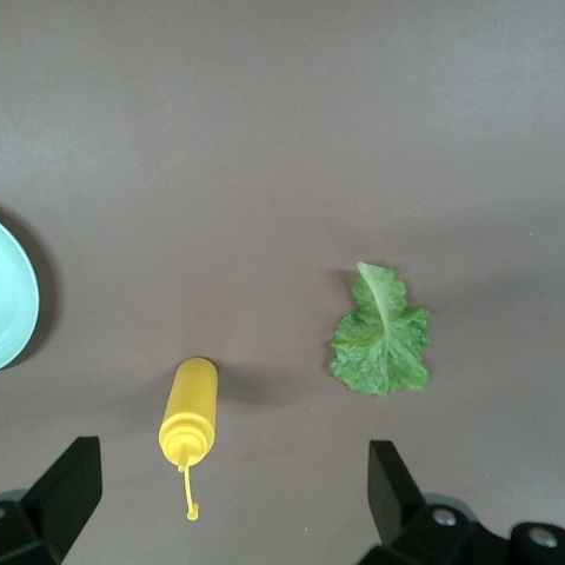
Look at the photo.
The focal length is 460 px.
> After spinning the image half a turn, is the leaf on the left-hand side?
Yes.
> Imagine a barrier running down the left edge of the frame. Which would be nearer to it sideways, the leaf or the bottle at (188, 416)?
The bottle.
